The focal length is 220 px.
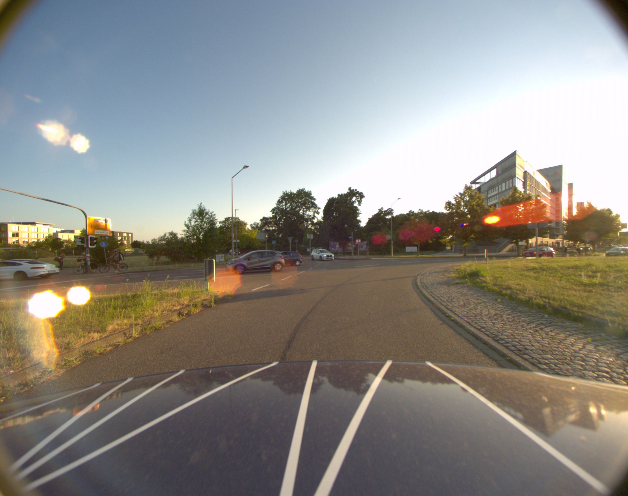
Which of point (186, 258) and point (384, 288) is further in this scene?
point (186, 258)

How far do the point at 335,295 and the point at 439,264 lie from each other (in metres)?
15.1

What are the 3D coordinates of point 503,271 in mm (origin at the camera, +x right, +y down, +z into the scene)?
(9487, 1058, 11102)

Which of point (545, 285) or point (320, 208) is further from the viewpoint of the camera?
point (320, 208)

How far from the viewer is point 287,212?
64381mm

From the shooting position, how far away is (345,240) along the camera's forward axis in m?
51.7

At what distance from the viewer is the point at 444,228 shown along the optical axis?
4202cm

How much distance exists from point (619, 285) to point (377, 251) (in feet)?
162

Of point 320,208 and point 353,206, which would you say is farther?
point 320,208

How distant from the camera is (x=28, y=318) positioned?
200 inches

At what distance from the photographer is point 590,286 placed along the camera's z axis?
6544 mm

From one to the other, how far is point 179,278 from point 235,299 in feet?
28.7

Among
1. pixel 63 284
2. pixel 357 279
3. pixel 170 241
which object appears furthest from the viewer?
pixel 170 241

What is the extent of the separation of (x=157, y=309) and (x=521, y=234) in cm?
5155

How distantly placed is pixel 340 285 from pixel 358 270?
6.26 m

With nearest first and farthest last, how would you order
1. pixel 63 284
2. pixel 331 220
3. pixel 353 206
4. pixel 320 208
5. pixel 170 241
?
pixel 63 284 → pixel 170 241 → pixel 353 206 → pixel 331 220 → pixel 320 208

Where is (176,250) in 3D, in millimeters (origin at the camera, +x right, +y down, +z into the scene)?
(-16671, 47, 26539)

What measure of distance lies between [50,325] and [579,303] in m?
11.3

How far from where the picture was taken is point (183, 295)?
6.88 metres

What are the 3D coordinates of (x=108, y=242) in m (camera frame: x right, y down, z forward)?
(-22.90, -0.92, 24.44)

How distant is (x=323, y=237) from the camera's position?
52.1 m

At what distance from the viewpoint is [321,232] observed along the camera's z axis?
2287 inches

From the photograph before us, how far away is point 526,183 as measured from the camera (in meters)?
69.2
